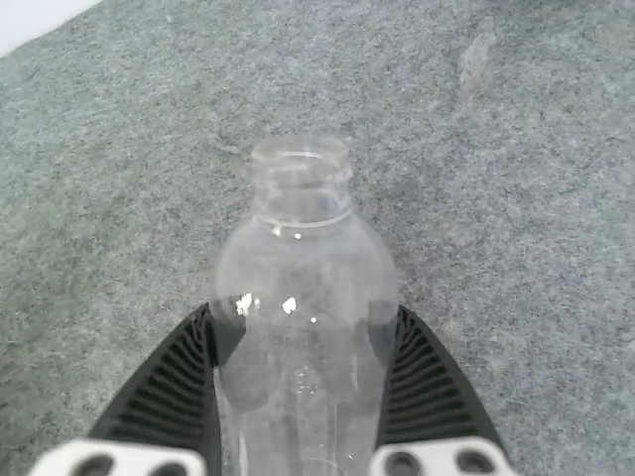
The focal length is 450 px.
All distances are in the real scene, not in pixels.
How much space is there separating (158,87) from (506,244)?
27.0 centimetres

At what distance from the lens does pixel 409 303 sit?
23.6 cm

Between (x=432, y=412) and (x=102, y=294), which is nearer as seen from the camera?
(x=432, y=412)

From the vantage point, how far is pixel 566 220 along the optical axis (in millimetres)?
247

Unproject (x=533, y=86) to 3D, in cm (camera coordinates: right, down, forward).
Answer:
(13.5, -10.0, 29.5)

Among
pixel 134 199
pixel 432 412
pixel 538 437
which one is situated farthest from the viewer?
pixel 134 199

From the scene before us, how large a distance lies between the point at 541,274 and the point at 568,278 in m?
0.013

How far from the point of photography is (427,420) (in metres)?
0.092

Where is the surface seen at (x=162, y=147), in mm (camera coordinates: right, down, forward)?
(-113, -63, 308)

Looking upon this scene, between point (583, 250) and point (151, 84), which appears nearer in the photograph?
point (583, 250)

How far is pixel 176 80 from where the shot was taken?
339 mm

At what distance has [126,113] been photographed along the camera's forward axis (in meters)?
0.328

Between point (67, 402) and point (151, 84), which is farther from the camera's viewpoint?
point (151, 84)

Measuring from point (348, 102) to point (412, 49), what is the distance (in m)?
0.066

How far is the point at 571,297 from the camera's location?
8.94 inches

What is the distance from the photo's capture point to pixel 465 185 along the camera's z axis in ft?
0.872

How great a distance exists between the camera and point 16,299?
26.7 centimetres

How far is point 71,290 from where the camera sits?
26.4 centimetres

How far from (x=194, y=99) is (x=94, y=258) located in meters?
0.133

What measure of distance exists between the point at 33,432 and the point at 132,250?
107 millimetres

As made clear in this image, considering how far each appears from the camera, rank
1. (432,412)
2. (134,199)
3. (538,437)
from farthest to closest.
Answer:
(134,199)
(538,437)
(432,412)

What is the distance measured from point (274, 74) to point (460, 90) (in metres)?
0.133

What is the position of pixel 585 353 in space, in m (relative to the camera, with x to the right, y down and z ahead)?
(0.123, 0.054, 0.213)
